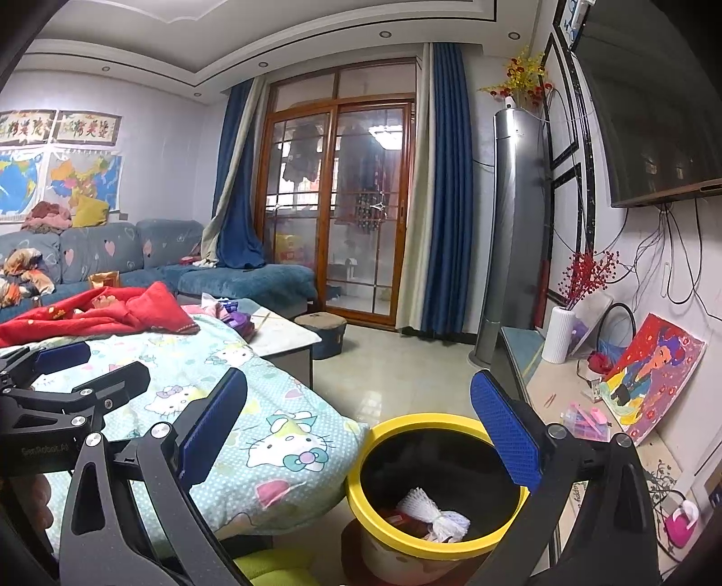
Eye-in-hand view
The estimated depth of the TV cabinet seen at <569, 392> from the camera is 59.7cm.
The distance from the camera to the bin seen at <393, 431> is 40.3cm.
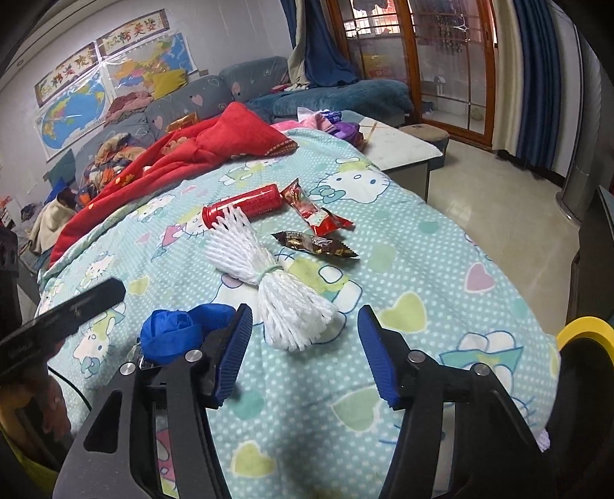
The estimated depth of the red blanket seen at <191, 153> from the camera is 41.5cm.
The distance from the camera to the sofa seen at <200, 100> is 189.4cm.
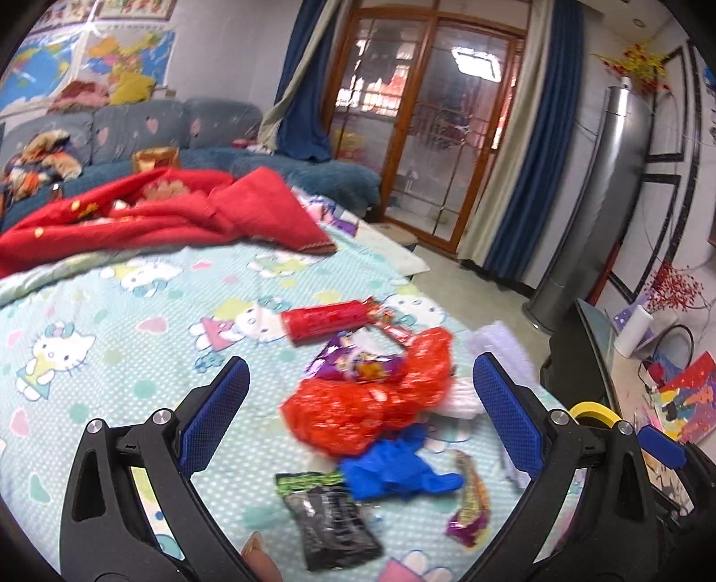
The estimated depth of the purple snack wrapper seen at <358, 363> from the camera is 19.5cm.
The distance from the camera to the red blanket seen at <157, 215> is 34.3cm.
